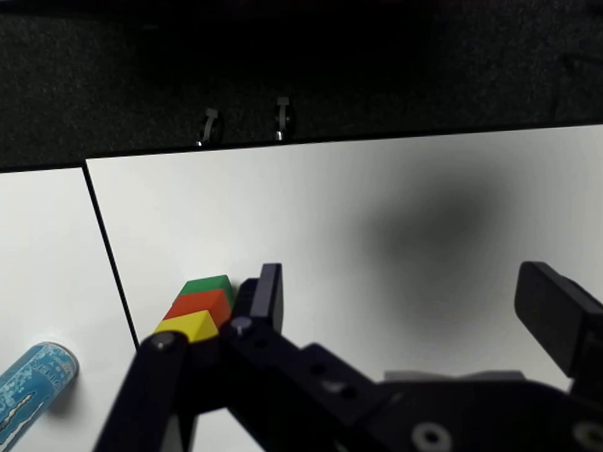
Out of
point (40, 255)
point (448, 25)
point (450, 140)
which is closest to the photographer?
point (450, 140)

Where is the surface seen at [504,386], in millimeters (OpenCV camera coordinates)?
(43, 34, 95)

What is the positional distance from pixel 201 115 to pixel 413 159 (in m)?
0.88

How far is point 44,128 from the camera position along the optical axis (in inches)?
49.19

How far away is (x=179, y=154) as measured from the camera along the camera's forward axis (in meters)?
0.45

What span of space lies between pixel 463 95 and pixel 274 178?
0.84 meters

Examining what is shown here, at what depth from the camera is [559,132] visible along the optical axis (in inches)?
16.04

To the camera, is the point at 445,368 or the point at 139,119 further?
the point at 139,119

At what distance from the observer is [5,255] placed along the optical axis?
51.2 cm

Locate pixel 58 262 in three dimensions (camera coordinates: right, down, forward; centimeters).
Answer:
(-26.2, 4.0, 51.0)

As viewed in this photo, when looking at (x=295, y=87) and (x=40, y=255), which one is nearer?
(x=40, y=255)

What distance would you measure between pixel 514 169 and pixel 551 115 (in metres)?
0.83

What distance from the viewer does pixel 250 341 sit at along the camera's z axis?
11.0 centimetres

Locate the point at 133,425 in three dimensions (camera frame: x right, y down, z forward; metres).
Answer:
(-0.030, 0.036, 0.084)

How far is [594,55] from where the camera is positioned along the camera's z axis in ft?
3.46

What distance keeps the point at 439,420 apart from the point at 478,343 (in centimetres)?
47.3

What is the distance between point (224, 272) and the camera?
0.50m

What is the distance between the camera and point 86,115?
4.022ft

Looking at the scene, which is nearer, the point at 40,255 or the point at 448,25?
the point at 40,255

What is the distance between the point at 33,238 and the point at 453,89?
37.87 inches

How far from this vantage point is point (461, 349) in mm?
512

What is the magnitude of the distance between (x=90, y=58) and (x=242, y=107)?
392 millimetres

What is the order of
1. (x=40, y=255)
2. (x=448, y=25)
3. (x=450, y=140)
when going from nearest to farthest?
(x=450, y=140)
(x=40, y=255)
(x=448, y=25)
